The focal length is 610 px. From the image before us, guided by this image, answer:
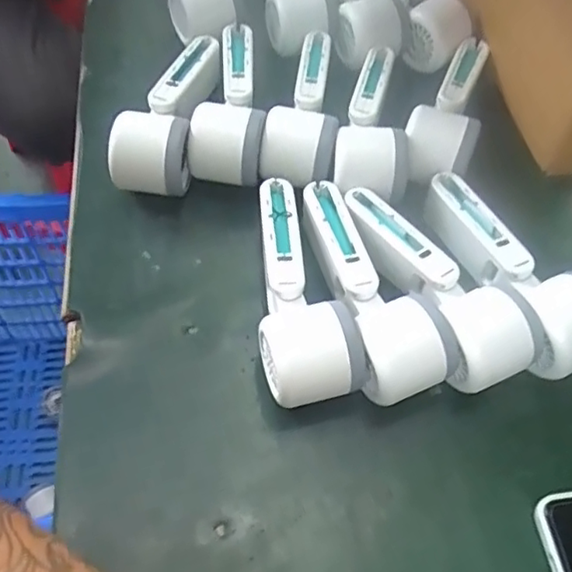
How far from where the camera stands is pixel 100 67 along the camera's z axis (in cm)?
56.1

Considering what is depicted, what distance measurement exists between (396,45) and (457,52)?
0.055m

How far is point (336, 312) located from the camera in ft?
1.250

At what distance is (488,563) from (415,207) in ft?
0.835

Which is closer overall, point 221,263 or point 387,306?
point 387,306

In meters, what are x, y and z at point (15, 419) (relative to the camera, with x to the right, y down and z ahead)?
(-0.489, 0.241, 1.105)

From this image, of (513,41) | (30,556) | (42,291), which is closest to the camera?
(30,556)

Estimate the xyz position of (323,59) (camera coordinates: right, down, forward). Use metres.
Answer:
(0.032, -0.194, 0.524)

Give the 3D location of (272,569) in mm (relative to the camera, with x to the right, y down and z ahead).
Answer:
(-8, 160, 345)

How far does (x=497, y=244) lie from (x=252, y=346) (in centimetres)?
18.3

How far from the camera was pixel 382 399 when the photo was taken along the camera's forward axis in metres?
0.377

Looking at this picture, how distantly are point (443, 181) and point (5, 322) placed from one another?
957 mm

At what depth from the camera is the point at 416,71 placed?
0.572 metres

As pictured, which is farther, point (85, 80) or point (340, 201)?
point (85, 80)

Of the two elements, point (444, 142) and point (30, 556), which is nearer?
point (30, 556)

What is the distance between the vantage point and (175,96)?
19.29 inches

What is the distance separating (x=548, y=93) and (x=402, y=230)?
169 mm

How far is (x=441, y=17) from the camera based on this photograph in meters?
0.561

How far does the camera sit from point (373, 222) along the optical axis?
425mm

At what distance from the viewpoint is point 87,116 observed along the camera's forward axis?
0.514 m

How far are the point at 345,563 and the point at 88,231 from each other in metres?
0.294

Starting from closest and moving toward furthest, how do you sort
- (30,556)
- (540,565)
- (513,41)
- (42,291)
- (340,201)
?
(30,556) < (540,565) < (340,201) < (513,41) < (42,291)

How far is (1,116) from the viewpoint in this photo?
70.7 cm
